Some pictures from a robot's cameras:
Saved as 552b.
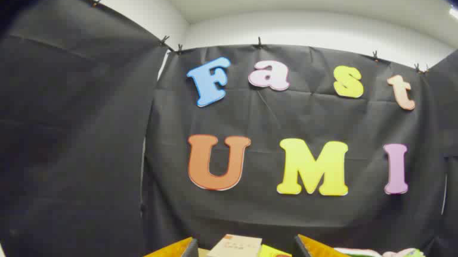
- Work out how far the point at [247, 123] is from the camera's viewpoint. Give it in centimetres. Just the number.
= 102
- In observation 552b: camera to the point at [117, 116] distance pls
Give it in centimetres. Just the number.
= 90
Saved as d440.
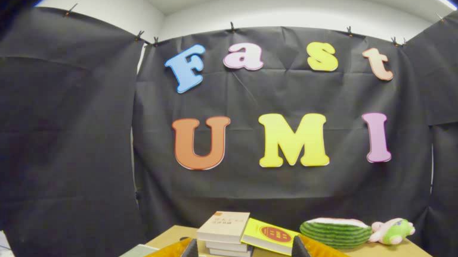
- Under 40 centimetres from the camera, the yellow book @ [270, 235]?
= no
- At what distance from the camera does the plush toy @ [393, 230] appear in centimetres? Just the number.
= 43
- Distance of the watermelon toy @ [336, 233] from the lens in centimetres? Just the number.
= 53
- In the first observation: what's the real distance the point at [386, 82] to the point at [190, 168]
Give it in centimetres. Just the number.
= 134
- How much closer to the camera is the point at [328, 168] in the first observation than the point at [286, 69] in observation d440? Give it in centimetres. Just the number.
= 22
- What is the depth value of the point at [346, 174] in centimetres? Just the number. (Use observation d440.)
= 83
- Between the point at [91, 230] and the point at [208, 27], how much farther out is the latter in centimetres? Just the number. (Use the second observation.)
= 62
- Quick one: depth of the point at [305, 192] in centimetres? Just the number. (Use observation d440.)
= 85
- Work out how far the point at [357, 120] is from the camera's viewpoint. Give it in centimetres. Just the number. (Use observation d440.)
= 88
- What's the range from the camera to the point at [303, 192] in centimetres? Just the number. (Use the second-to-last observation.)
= 81
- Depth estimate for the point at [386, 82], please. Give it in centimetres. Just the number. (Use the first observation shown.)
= 87
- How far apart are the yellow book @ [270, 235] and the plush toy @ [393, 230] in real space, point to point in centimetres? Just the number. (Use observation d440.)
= 53
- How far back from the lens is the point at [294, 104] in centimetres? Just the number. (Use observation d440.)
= 100
